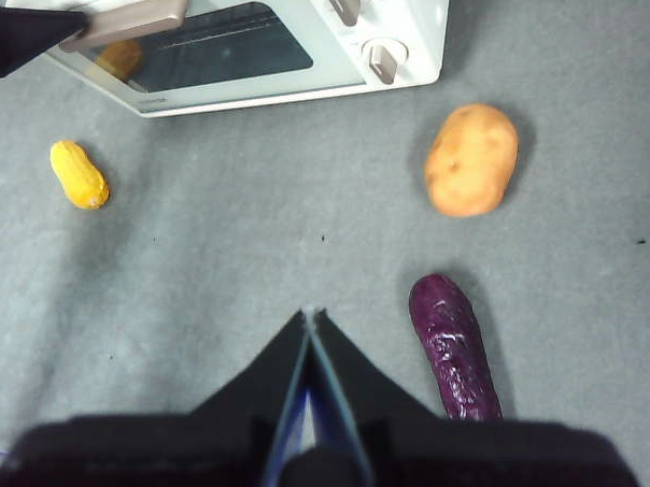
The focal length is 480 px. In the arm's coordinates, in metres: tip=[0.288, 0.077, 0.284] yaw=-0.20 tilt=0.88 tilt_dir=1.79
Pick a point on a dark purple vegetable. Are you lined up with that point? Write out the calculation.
Dark purple vegetable: pixel (442, 317)
Where the gripper would land, going straight down: (464, 392)
Offset right in the image: about -0.008 m
Offset up in the image: about 0.049 m
Image right, in the arm's axes = (cos(yaw), sin(yaw)) = (cos(-0.20), sin(-0.20)) = (0.980, -0.199)
Image up, in the arm's axes = (-sin(yaw), cos(yaw)) = (0.199, 0.980)
Move = offset right * image right + offset up * image up = -0.008 * (0.980, -0.199) + 0.049 * (0.199, 0.980) = (0.002, 0.050) m
New position = tip + move = (0.288, 0.077) + (0.002, 0.050) = (0.290, 0.127) m
Distance to move = sqrt(0.002^2 + 0.050^2) = 0.050 m
Lined up (within 0.02 m)? 0.050 >= 0.02, so no
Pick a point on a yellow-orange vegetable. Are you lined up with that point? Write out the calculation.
Yellow-orange vegetable: pixel (471, 158)
Where the gripper would land, going straight down: (464, 392)
Offset right in the image: about 0.028 m
Offset up in the image: about 0.160 m
Image right, in the arm's axes = (cos(yaw), sin(yaw)) = (cos(-0.20), sin(-0.20)) = (0.980, -0.199)
Image up, in the arm's axes = (-sin(yaw), cos(yaw)) = (0.199, 0.980)
Move = offset right * image right + offset up * image up = 0.028 * (0.980, -0.199) + 0.160 * (0.199, 0.980) = (0.059, 0.151) m
New position = tip + move = (0.288, 0.077) + (0.059, 0.151) = (0.347, 0.228) m
Distance to move = sqrt(0.059^2 + 0.151^2) = 0.162 m
Lined up (within 0.02 m)? 0.162 >= 0.02, so no
